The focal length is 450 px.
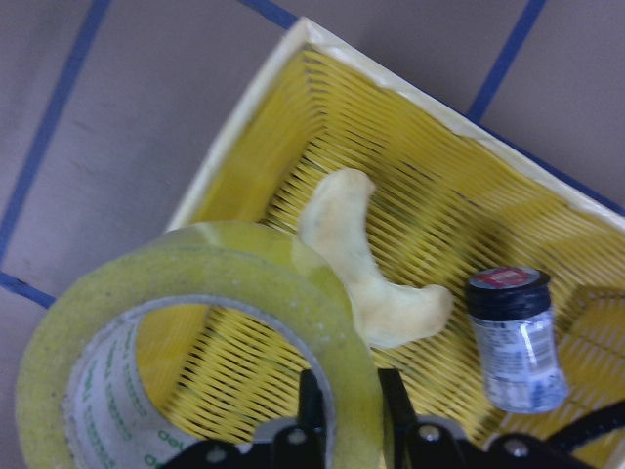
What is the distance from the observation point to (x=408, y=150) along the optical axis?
0.280 meters

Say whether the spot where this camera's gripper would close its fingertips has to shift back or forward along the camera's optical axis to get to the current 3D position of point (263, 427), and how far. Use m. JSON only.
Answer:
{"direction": "back", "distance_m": 0.040}

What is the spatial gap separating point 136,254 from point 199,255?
0.71 inches

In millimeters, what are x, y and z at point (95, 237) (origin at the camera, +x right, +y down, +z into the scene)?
(-151, 1, 314)

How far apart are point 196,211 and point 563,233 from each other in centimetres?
21.0

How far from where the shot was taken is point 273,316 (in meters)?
0.131

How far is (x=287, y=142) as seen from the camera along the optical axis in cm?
26.9

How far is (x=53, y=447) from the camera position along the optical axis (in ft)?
0.448

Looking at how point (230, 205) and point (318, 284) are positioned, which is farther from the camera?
point (230, 205)

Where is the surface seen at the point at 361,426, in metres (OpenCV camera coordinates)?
(0.014, 0.057, 0.136)

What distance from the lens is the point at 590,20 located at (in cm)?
29.3

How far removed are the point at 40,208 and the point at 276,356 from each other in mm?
192

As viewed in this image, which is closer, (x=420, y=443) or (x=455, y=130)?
(x=420, y=443)

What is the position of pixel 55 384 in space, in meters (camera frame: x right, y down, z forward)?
(-0.076, 0.044, 0.134)

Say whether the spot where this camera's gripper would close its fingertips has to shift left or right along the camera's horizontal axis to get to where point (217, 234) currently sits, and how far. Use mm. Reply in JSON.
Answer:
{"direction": "left", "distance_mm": 42}

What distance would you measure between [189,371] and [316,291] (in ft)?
0.733

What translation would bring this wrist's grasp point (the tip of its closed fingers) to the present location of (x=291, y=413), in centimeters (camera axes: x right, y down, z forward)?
(-2.8, 6.9, 16.4)

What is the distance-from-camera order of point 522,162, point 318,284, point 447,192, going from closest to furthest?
point 318,284 → point 522,162 → point 447,192

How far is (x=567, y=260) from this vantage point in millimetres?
304

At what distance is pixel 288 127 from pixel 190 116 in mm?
81

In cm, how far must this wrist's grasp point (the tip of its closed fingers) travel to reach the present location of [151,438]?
7.6

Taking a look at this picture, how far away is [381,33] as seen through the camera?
0.294 metres

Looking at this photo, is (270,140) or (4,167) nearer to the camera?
(270,140)

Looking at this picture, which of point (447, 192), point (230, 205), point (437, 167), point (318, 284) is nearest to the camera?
point (318, 284)

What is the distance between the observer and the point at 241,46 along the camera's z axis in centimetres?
29.2

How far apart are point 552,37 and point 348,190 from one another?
170 millimetres

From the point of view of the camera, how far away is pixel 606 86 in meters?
0.300
